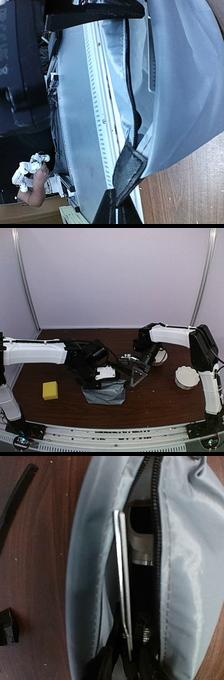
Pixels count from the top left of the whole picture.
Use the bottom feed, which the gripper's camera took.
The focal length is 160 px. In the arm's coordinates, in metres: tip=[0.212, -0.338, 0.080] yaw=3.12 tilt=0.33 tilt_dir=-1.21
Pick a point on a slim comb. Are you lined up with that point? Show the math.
Slim comb: pixel (8, 521)
Where the gripper would land: (134, 614)
Error right in the image ≈ -0.163 m
Error up in the image ≈ 0.110 m
Image right, in the arm's axes = (cos(yaw), sin(yaw)) = (cos(3.12), sin(3.12)) = (-1.000, 0.022)
Image up, in the arm's axes = (-sin(yaw), cos(yaw)) = (-0.022, -1.000)
Move = error right × image right + error up × image up = -0.163 × (-1.000, 0.022) + 0.110 × (-0.022, -1.000) = (0.161, -0.114) m
New position = tip + move = (0.212, -0.338) + (0.161, -0.114) = (0.373, -0.452) m
Length of the move = √(0.161² + (-0.114)²) = 0.197 m
Lined up (within 0.02 m)? 0.197 ≥ 0.02, so no
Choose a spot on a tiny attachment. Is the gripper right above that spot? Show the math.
Tiny attachment: pixel (7, 627)
Where the gripper would land: (134, 614)
Error right in the image ≈ -0.186 m
Error up in the image ≈ -0.042 m
Image right, in the arm's axes = (cos(yaw), sin(yaw)) = (cos(3.12), sin(3.12)) = (-1.000, 0.022)
Image up, in the arm's axes = (-sin(yaw), cos(yaw)) = (-0.022, -1.000)
Move = error right × image right + error up × image up = -0.186 × (-1.000, 0.022) + (-0.042) × (-0.022, -1.000) = (0.187, 0.038) m
New position = tip + move = (0.212, -0.338) + (0.187, 0.038) = (0.399, -0.300) m
Length of the move = √(0.187² + 0.038²) = 0.191 m
Lined up (within 0.02 m)? 0.191 ≥ 0.02, so no
